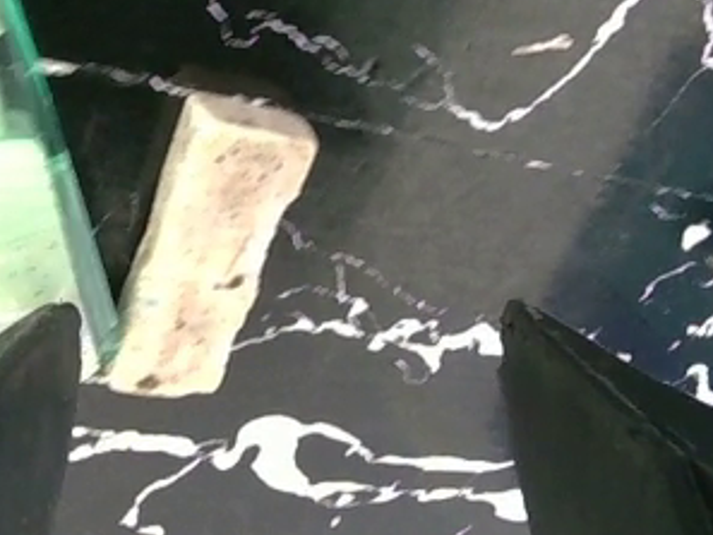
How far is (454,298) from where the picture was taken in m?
0.20

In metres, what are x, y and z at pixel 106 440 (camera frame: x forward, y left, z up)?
(0.187, 0.050, -0.034)

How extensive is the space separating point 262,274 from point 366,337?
2.9 centimetres

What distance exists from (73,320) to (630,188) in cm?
11.4

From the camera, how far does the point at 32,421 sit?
0.406 ft

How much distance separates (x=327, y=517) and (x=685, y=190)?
0.353 feet

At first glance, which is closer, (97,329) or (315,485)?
(97,329)

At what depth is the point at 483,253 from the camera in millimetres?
191

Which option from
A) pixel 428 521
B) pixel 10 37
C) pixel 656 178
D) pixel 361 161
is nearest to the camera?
pixel 10 37

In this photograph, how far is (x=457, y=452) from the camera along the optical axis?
0.733ft

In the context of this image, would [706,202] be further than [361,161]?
Yes

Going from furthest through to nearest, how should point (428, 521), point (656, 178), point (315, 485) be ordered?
point (428, 521)
point (315, 485)
point (656, 178)

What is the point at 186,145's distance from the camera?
0.469 ft

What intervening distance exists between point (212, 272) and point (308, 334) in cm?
3.6

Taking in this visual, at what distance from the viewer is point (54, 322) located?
0.14 m

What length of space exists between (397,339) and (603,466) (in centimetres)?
9.7

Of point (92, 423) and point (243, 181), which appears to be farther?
point (92, 423)

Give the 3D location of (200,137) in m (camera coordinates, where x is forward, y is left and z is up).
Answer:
(0.142, 0.024, 0.020)

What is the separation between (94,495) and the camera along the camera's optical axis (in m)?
0.19

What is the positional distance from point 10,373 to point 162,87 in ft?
0.18

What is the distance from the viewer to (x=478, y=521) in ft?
0.79

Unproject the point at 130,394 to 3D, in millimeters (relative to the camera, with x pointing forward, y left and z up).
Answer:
(182, 44, -25)

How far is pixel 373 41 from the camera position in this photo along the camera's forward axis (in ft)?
0.51
